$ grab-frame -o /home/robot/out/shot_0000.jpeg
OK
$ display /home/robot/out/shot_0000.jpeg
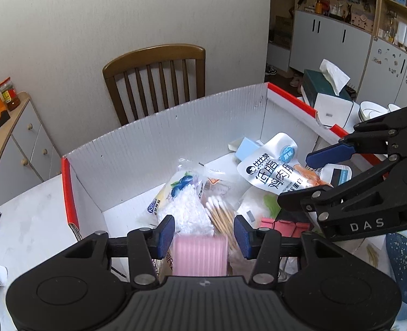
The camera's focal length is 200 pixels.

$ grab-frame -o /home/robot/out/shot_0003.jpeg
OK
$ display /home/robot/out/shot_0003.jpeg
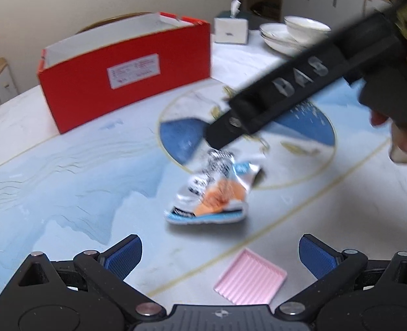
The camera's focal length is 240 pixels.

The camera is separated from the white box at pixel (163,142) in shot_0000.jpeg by 23.5cm.
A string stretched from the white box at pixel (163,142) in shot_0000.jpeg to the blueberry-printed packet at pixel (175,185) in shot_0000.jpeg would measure 5.4cm.
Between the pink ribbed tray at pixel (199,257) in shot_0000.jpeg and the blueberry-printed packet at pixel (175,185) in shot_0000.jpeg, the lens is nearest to the pink ribbed tray.
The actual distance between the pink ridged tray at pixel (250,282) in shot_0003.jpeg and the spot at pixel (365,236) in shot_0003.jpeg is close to 12.3cm.
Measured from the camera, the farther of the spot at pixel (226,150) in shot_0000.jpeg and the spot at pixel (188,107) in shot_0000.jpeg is the spot at pixel (226,150) in shot_0000.jpeg.
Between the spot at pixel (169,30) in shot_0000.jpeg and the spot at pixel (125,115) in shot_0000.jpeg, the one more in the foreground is the spot at pixel (169,30) in shot_0000.jpeg.
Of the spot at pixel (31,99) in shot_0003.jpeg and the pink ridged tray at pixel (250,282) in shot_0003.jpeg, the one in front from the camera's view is the pink ridged tray at pixel (250,282) in shot_0003.jpeg.
